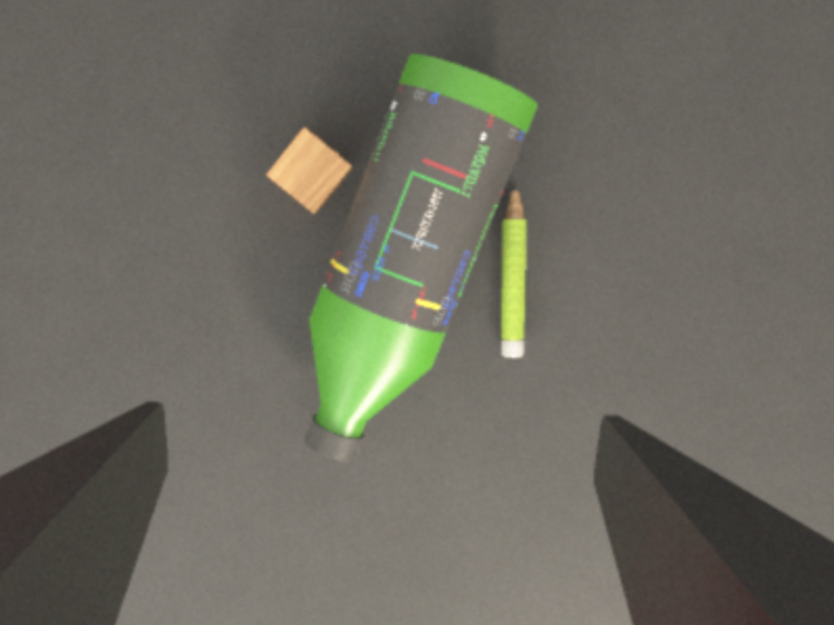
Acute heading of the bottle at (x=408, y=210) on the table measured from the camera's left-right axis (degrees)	69
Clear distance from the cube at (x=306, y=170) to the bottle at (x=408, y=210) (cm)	0.8
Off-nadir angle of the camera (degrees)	10
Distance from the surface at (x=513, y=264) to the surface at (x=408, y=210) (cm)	8.7
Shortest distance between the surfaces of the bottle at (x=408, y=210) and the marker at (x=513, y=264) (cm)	1.7
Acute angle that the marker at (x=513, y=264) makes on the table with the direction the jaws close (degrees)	88
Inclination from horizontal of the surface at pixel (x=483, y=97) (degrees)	9
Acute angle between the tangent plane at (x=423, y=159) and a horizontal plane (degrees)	17
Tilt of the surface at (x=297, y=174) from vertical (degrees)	90
